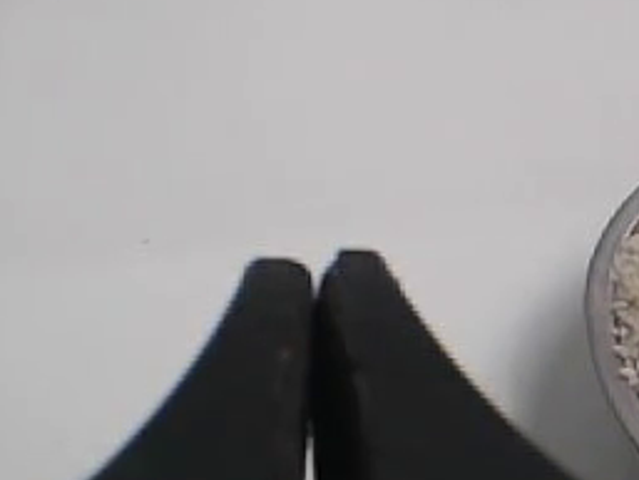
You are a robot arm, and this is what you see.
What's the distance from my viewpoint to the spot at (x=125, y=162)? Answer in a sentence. I'd say 19.9 inches.
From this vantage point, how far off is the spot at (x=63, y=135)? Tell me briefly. Looks like 20.7 inches.
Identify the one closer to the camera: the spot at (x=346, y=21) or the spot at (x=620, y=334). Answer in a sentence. The nearer one is the spot at (x=620, y=334).
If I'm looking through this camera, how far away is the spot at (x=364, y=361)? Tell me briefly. Maybe 3.9 inches.
